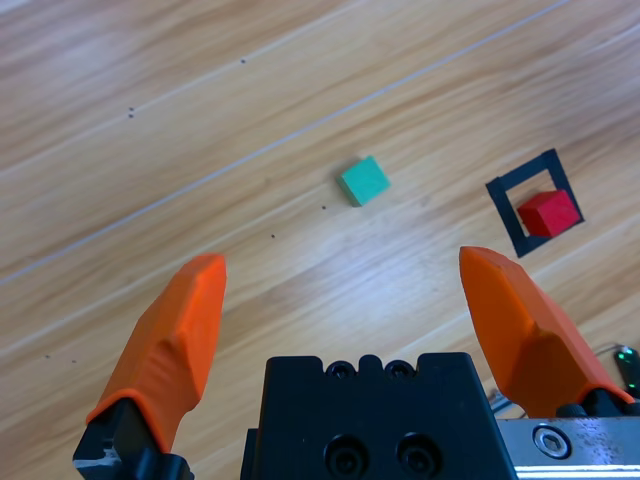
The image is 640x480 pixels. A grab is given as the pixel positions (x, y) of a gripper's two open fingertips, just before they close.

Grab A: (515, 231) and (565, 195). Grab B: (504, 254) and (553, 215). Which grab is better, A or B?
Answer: A

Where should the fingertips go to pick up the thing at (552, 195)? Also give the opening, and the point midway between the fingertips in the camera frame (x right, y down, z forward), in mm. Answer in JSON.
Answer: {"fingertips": [[533, 183], [547, 243]], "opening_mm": 75, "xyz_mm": [268, -36, 473]}

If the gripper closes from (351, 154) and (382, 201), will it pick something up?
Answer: Yes

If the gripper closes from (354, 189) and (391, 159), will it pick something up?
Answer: No

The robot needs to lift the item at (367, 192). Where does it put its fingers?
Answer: [[329, 195], [385, 163]]

